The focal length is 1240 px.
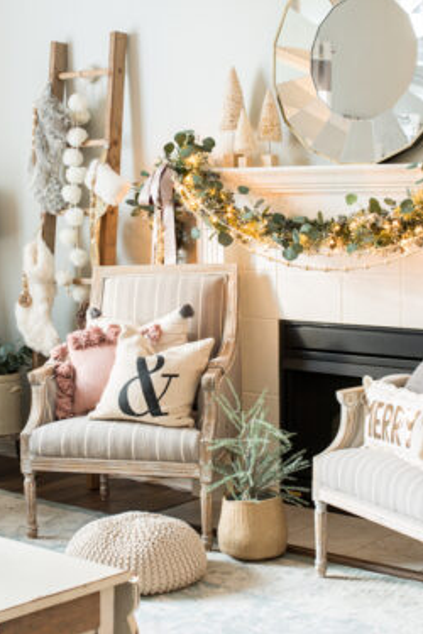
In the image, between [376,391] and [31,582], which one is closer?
[31,582]

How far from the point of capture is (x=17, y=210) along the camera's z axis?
590cm

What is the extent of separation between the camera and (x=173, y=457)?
4397 millimetres

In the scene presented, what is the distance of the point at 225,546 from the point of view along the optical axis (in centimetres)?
427

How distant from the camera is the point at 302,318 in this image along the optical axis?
4873mm

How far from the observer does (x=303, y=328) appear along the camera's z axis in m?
4.88

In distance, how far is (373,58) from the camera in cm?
457

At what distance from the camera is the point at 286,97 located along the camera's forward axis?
480cm

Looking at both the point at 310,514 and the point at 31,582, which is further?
the point at 310,514

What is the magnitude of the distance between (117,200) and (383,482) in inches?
78.6

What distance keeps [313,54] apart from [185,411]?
56.4 inches

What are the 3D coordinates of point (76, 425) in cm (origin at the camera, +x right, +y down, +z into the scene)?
(-50, 40, 454)

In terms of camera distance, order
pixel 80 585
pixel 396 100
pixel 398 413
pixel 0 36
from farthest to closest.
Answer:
pixel 0 36 → pixel 396 100 → pixel 398 413 → pixel 80 585

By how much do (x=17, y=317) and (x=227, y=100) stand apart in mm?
1436

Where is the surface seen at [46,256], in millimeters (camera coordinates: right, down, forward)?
(-739, -273, 5513)

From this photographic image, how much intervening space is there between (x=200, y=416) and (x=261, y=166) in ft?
3.51

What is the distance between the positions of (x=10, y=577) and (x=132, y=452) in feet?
5.78

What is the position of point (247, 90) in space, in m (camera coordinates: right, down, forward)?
(0.14, -0.90, 4.95)

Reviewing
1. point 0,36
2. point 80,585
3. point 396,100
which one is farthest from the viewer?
point 0,36

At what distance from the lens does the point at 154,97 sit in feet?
17.4

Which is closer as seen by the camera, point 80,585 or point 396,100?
point 80,585

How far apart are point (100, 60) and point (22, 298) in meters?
1.12

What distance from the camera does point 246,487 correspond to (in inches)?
171
